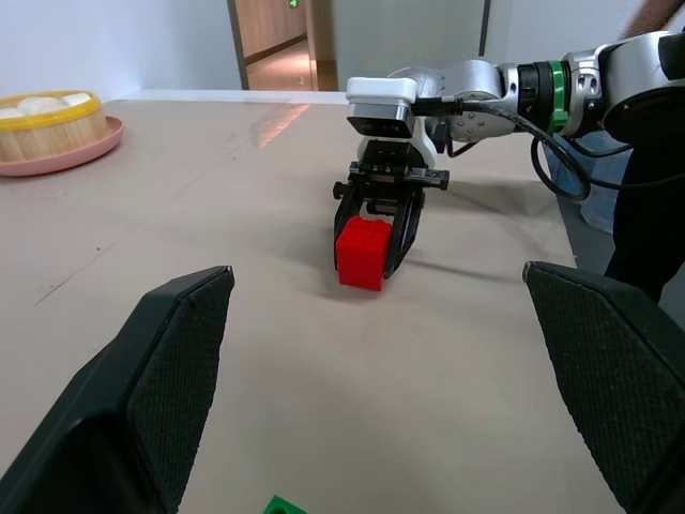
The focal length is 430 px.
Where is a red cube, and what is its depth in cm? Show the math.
Pixel: (362, 243)
Edge pixels: (355, 286), (366, 219)
Apparent size = sqrt((366 - 355)**2 + (286 - 219)**2) = 68 px
True size ~ 4.6 cm
Depth = focal length * true size / apparent size = 430 * 4.6 / 68 = 29.1 cm
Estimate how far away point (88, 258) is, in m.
0.357
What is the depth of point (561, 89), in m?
0.331
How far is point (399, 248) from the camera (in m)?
0.291
